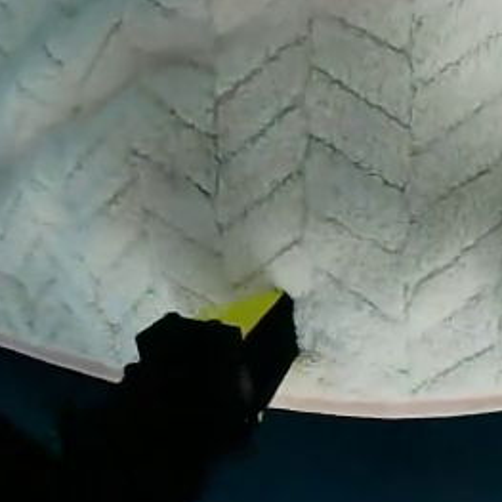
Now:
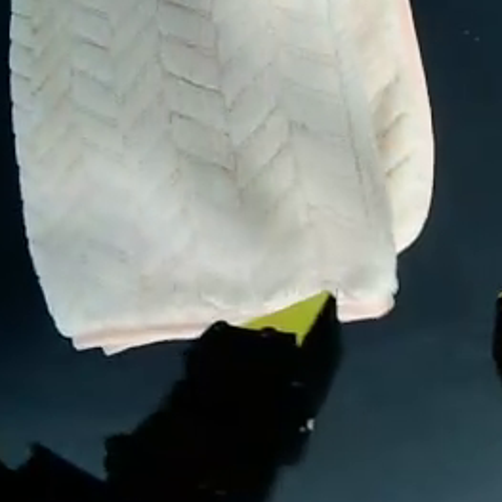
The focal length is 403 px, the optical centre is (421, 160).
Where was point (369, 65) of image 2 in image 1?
out of view
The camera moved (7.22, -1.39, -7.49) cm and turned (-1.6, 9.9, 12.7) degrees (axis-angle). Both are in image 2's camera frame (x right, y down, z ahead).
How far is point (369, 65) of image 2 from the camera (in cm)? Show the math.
Match in image 1: out of view, so can't triangulate
Estimated depth ~ 18.1 cm
